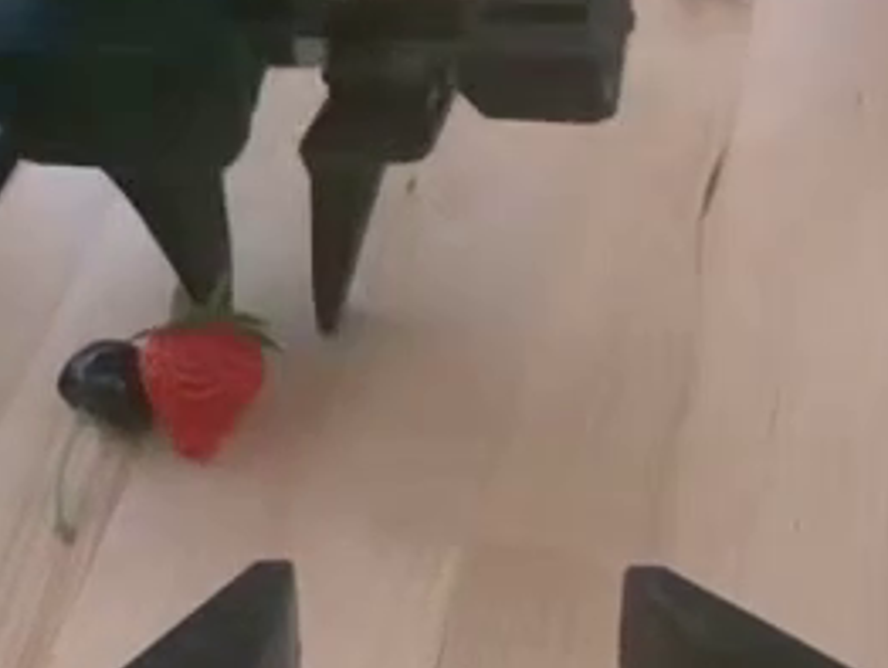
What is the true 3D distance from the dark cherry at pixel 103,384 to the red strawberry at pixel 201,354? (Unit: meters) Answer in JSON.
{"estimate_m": 0.029}
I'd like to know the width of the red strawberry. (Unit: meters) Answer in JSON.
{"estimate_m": 0.031}
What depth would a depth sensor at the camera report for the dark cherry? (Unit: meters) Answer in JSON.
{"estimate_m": 0.295}
